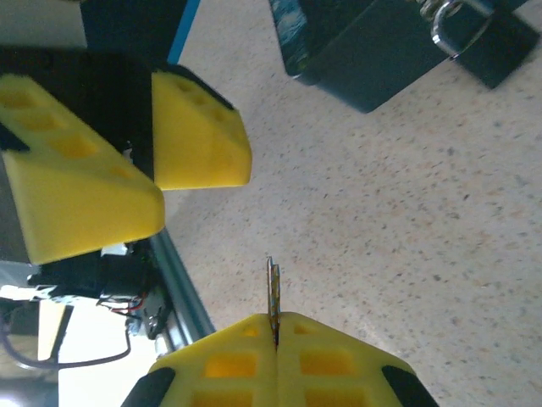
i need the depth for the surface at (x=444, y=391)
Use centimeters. Its depth is about 17.6 centimeters.
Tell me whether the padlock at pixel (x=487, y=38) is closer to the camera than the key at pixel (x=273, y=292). no
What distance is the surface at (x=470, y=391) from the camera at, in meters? Depth: 0.167 meters.
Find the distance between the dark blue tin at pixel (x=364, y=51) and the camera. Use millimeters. I'd say 189 millimeters.
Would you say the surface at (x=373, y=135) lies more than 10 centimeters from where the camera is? yes
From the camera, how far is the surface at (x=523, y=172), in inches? Its depth is about 6.5 inches.
